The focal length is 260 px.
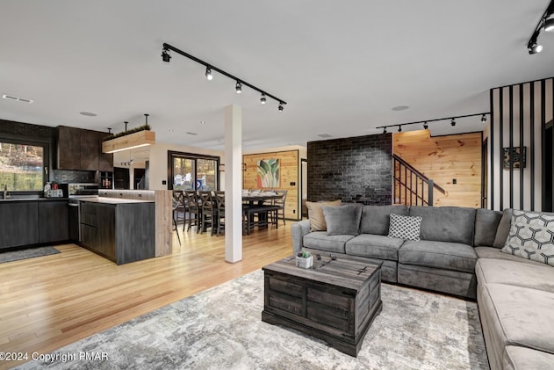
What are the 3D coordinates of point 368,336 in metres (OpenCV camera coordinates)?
(0.73, 1.21, 2.10)

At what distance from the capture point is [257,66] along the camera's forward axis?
112 inches

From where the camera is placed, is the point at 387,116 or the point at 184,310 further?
the point at 387,116

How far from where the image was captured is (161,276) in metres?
3.47

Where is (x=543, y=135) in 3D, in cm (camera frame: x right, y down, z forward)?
(335, -62, 331)

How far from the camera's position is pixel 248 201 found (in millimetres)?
7021

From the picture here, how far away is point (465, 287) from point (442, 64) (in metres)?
2.38

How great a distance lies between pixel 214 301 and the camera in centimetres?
270

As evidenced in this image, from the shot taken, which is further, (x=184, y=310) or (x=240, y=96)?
(x=240, y=96)

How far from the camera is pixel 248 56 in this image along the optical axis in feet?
8.64

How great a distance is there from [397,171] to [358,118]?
9.96 ft

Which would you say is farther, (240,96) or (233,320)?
(240,96)

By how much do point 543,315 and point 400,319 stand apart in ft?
3.49

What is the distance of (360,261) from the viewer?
2616 mm

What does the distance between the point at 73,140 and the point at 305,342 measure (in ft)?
20.7

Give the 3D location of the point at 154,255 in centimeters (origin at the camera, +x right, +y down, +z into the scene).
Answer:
(-203, 117, 436)

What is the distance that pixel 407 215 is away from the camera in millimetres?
3745

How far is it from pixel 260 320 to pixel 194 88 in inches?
113

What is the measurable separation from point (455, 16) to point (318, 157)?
5534 mm

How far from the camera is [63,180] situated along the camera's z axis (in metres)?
5.77

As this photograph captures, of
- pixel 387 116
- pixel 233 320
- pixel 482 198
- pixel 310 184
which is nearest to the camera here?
pixel 233 320

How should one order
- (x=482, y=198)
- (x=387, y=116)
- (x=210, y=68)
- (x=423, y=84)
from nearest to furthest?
(x=210, y=68) < (x=423, y=84) < (x=387, y=116) < (x=482, y=198)

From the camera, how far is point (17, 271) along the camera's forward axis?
12.0 ft
